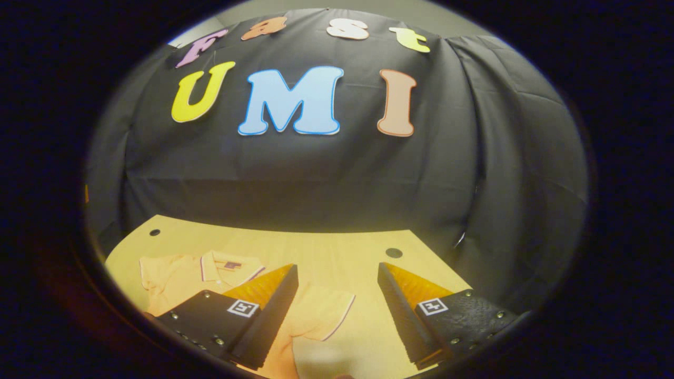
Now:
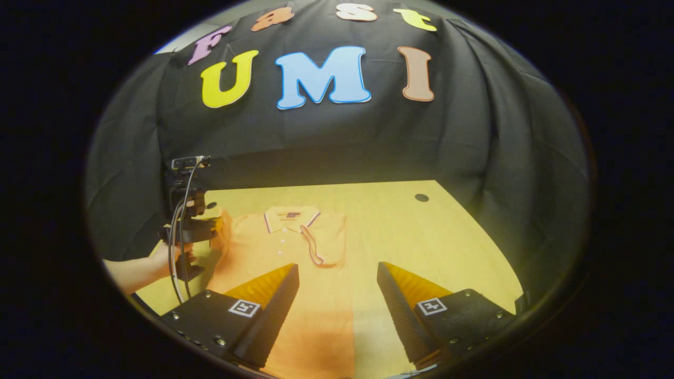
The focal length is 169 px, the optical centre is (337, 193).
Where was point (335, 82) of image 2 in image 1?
[303, 109]
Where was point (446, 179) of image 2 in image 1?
[422, 228]
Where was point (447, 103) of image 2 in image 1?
[430, 139]
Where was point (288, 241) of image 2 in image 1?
hidden
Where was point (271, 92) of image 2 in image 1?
[236, 113]
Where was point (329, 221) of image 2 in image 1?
hidden
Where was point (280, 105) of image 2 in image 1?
[241, 130]
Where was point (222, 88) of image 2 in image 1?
[190, 101]
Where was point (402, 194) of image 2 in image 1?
[370, 249]
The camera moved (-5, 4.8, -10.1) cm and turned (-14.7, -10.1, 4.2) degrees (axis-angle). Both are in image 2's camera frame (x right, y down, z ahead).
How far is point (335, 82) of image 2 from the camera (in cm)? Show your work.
Match in image 1: (303, 109)
Lens distortion: too large to triangulate
Depth by eye ~ 49.3 cm
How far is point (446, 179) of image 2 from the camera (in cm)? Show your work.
Match in image 1: (422, 228)
Lens distortion: too large to triangulate
Depth by eye ~ 67.2 cm
